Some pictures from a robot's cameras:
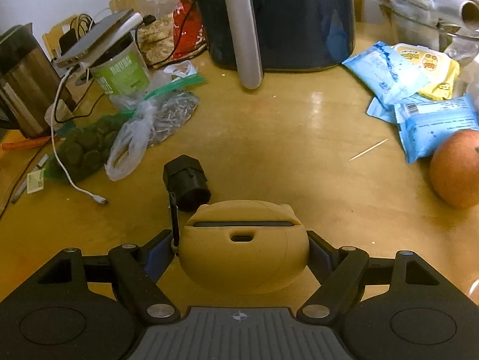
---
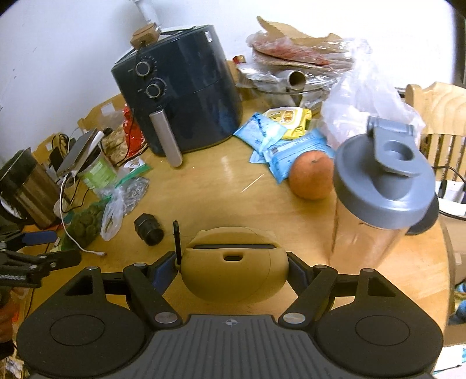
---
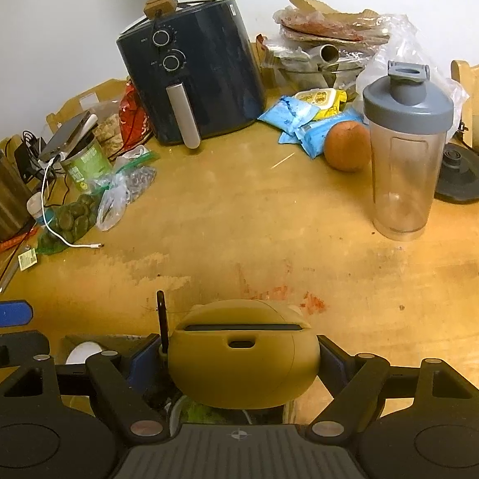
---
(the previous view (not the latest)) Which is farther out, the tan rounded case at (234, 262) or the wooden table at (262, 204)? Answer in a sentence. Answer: The wooden table is more distant.
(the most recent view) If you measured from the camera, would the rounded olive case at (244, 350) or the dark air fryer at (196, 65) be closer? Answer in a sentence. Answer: The rounded olive case is nearer the lens.
